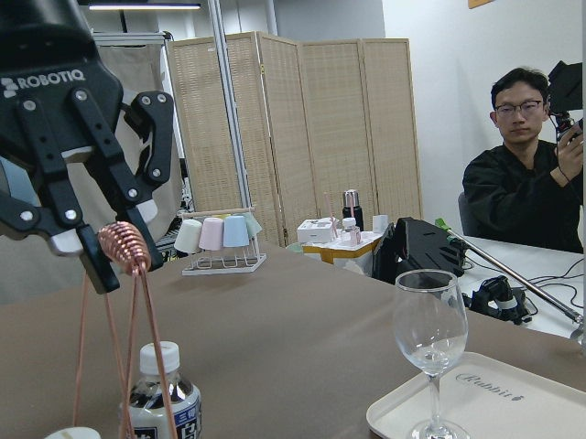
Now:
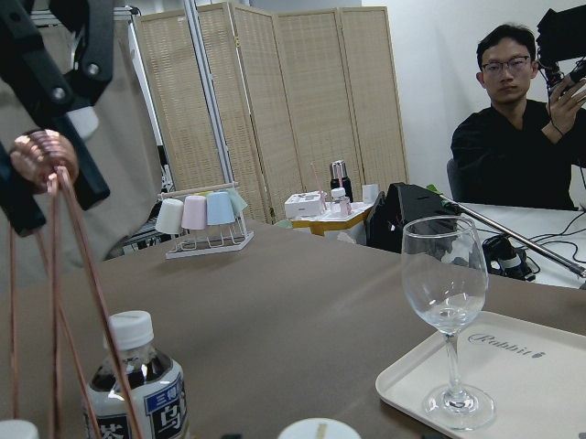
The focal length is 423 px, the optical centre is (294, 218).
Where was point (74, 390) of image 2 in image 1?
[95, 397]
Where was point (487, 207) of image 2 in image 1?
[494, 243]
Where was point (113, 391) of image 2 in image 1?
[145, 408]
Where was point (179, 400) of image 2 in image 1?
[197, 419]
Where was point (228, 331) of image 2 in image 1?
[237, 352]
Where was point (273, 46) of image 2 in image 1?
[296, 73]
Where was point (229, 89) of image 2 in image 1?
[251, 113]
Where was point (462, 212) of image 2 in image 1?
[468, 248]
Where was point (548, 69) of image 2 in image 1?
[558, 116]
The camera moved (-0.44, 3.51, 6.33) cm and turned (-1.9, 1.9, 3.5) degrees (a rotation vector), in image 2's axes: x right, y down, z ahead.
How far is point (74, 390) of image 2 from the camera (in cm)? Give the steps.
In image 1: (95, 397)
Lens distortion: small
With the camera's turn undone = (95, 397) rotated by (1.9, -1.9, -3.5) degrees = (92, 396)
Disparity in x = 92 − 74 = 18 px
Pixels from centre = 92 − 294 = -202 px
Depth = (focal length × move right − pixels from centre × move ahead) / disparity = (423 × (-0.44) − (-202) × 6.33) / 18 = (-186.12 − (-1278.66)) / 18 = 1092.54 / 18 = 60.7 cm
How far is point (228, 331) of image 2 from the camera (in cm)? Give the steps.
In image 1: (237, 352)
Lens distortion: small
With the camera's turn undone = (237, 352) rotated by (1.9, -1.9, -3.5) degrees = (231, 341)
Disparity in y = 341 − 331 = 10 px
Pixels from centre = 341 − 218 = 123 px
Depth = (focal length × move down − pixels from centre × move ahead) / disparity = (423 × 3.51 − 123 × 6.33) / 10 = (1484.73 − 778.59) / 10 = 706.14 / 10 = 70.6 cm
